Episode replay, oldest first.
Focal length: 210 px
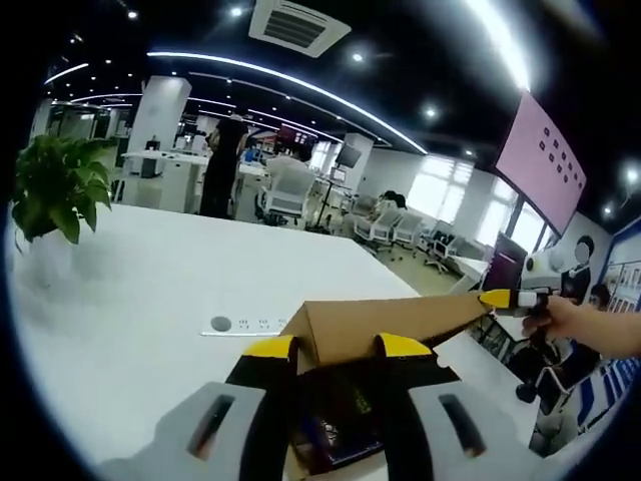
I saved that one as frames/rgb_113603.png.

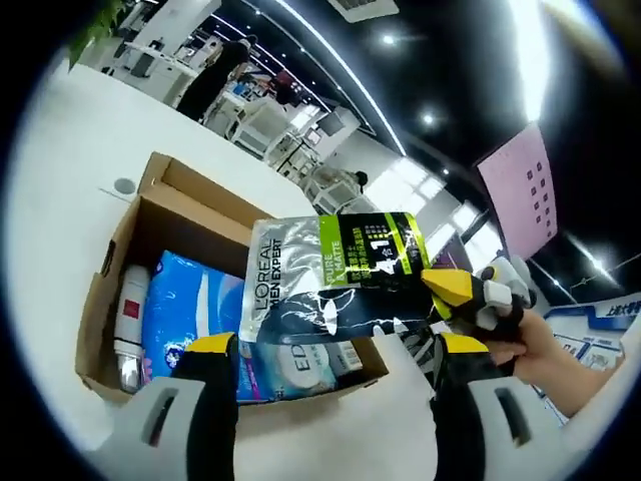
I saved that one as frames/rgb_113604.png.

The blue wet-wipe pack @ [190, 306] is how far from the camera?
0.5 ft
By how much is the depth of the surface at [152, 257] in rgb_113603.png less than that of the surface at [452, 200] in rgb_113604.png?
13.1 ft
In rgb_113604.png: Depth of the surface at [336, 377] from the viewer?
0.7 ft
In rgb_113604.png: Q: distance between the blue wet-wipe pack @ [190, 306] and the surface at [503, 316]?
0.9 ft
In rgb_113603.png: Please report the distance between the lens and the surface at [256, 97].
15.0 ft
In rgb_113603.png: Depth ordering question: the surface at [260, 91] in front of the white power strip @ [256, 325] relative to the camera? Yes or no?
No
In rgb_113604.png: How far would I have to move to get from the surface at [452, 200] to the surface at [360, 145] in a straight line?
10.3 ft
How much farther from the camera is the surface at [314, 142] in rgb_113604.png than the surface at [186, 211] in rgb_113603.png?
2.3 ft
